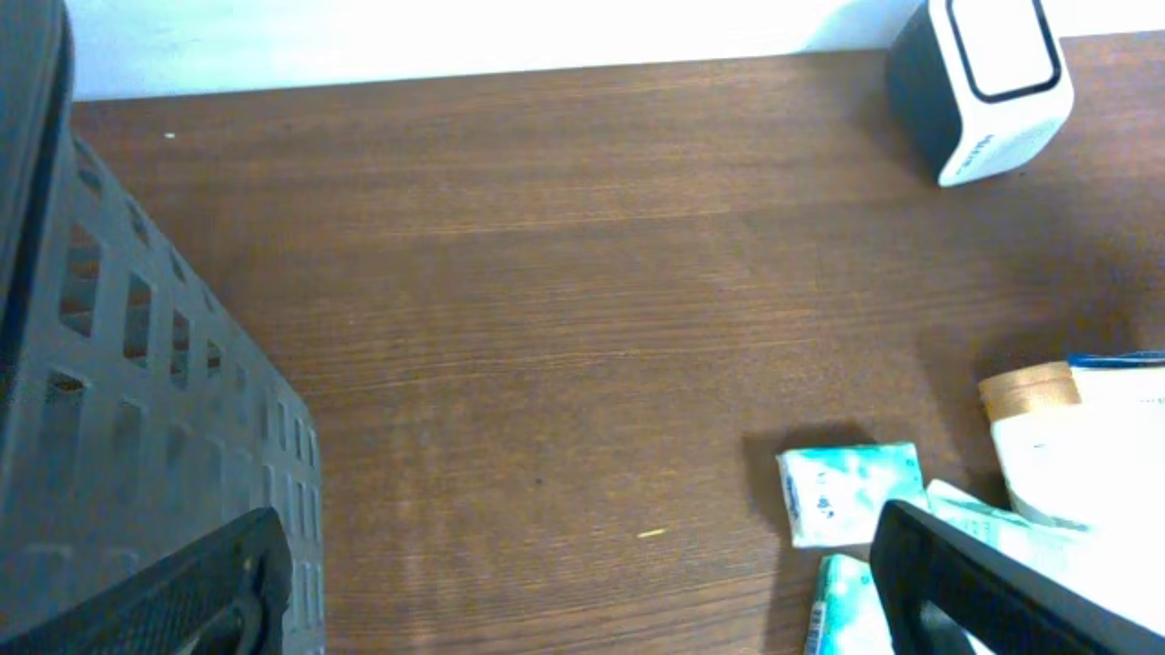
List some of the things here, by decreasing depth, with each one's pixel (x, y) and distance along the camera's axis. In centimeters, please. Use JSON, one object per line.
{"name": "white and black box", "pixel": [980, 88], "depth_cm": 40.1}
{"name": "teal and white packet", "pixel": [832, 495], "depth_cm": 33.9}
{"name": "teal and white packet", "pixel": [847, 615], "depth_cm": 33.3}
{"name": "white jar", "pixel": [1067, 459], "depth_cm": 33.2}
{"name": "teal and white packet", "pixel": [1105, 572], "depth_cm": 32.2}
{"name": "gray plastic basket", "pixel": [139, 419], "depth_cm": 15.0}

